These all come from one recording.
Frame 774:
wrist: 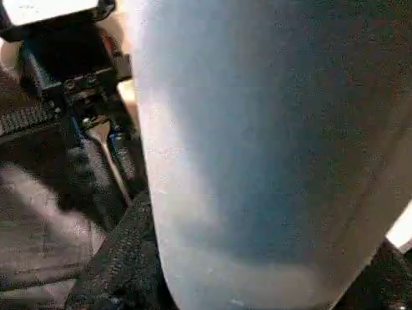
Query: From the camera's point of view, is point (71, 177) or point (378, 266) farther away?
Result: point (71, 177)
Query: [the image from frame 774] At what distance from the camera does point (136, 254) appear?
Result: 76mm
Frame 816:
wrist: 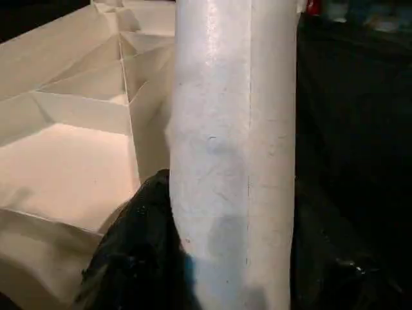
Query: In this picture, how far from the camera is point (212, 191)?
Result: 71mm
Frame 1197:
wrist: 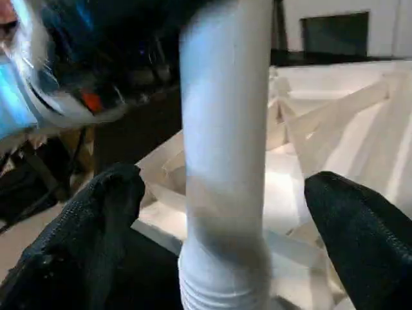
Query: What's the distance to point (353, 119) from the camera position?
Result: 392mm
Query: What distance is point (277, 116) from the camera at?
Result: 442mm
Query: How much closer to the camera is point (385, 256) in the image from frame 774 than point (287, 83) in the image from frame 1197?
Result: 477mm
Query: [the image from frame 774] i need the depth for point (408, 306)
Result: 66mm
